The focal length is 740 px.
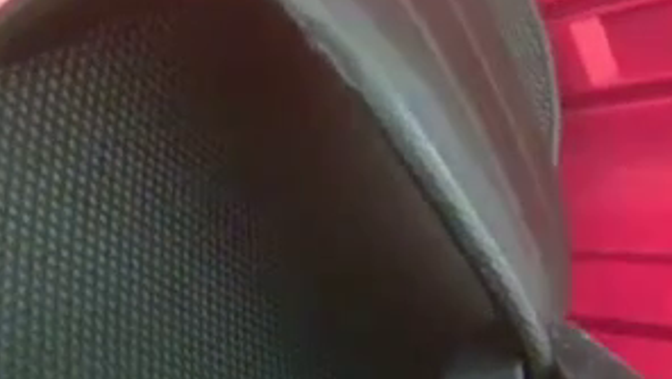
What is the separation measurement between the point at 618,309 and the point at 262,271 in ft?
0.408

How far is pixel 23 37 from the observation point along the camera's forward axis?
111 mm

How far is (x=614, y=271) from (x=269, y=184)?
13.3cm

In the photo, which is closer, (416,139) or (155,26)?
(416,139)

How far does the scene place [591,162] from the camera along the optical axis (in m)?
0.245

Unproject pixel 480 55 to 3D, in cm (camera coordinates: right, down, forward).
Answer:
(2.8, -2.5, 14.0)

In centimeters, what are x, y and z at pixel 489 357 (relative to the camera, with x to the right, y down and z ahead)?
(1.9, 2.1, 8.8)

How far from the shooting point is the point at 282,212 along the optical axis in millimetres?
137

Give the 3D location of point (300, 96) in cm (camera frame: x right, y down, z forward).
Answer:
(-0.5, -1.6, 13.0)

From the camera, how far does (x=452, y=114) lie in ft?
0.362

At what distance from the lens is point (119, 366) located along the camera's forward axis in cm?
12.4

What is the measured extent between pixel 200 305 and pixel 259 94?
0.038m

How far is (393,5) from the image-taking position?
4.60 inches

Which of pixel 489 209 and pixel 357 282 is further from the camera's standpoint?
pixel 357 282

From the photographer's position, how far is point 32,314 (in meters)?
0.118

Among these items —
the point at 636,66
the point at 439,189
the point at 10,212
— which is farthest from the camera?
the point at 636,66

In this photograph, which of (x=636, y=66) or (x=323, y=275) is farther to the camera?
(x=636, y=66)

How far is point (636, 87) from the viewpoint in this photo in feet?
0.767

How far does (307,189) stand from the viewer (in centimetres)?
13.6

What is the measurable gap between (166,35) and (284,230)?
1.52 inches

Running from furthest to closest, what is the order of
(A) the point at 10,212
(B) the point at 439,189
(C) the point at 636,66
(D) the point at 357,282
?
(C) the point at 636,66, (D) the point at 357,282, (A) the point at 10,212, (B) the point at 439,189

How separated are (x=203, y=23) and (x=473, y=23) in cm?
5.4
